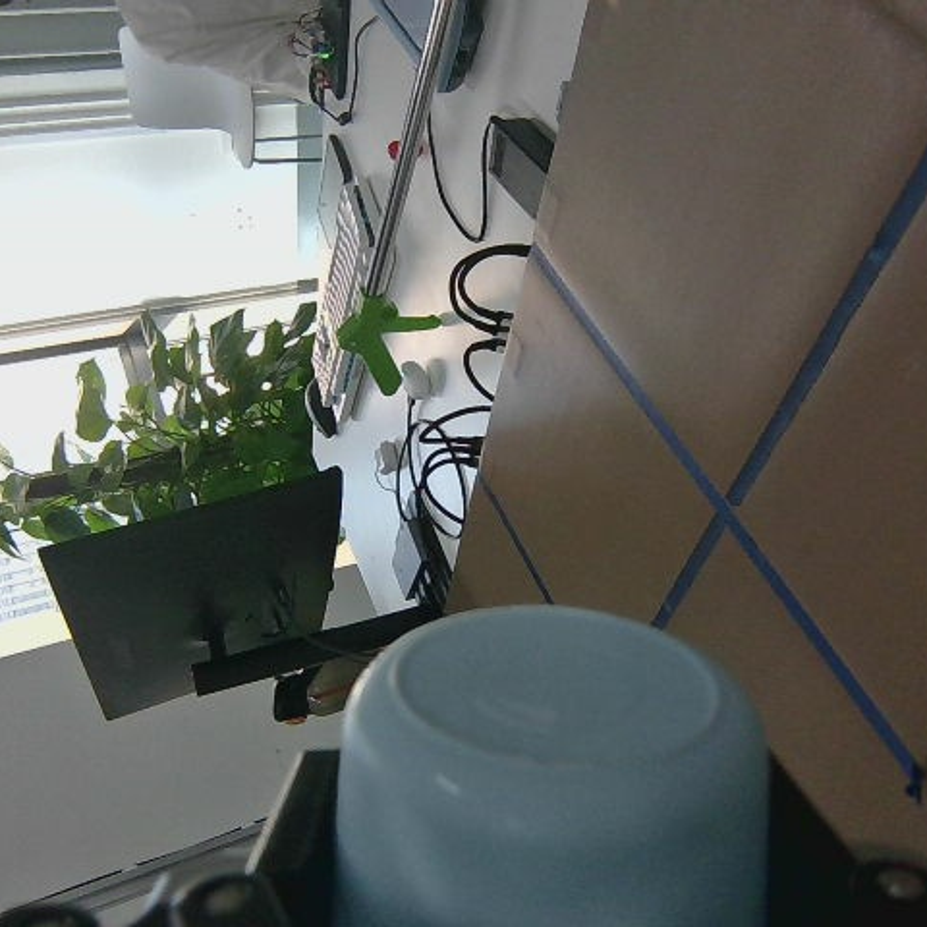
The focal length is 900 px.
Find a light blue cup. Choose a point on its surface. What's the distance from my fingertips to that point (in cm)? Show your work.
Where the fingertips would meet: at (531, 787), depth ≈ 16.0 cm
Light blue cup: at (553, 767), depth ≈ 10.2 cm
Ahead = object depth - fingertip depth = 10.2 - 16.0 = -5.8 cm
Right of the fingertips ≈ -0.2 cm
Down from the fingertips ≈ -2.3 cm
Total distance = √(ahead² + right² + down²) = √((-5.8)² + (-0.2)² + (-2.3)²) = 6.2 cm
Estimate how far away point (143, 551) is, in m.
0.93
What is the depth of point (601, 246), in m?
0.54
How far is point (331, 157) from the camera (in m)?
1.21
